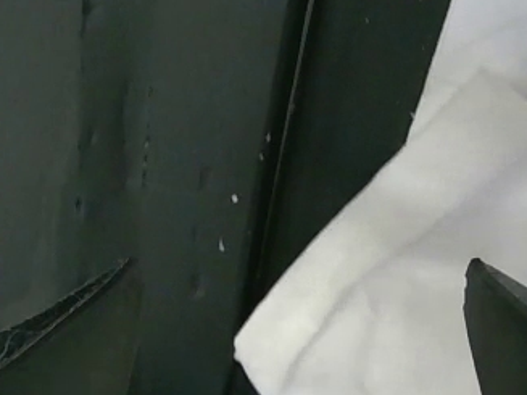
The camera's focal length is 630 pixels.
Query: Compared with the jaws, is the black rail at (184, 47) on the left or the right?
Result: left
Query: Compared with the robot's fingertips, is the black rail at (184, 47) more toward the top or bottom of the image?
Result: top
